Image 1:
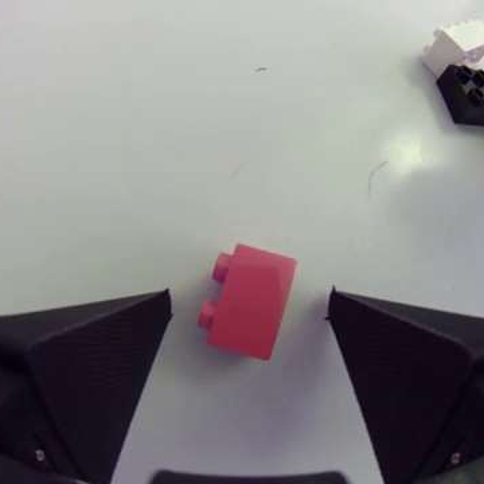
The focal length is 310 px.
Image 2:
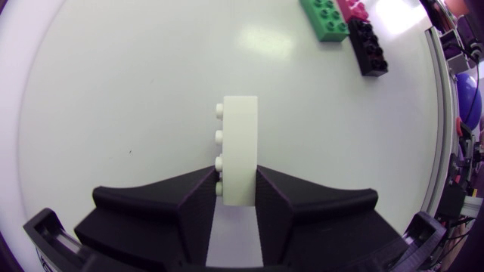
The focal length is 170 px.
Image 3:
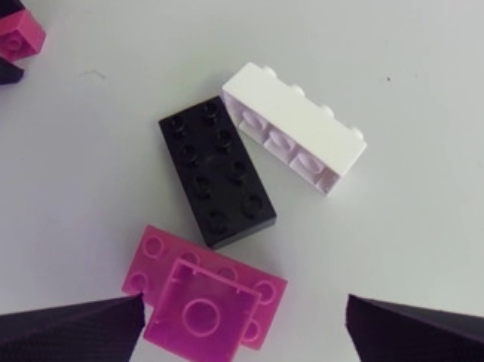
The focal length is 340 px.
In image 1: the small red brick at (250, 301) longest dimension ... 0.031 m.
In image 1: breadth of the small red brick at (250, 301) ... 0.020 m.
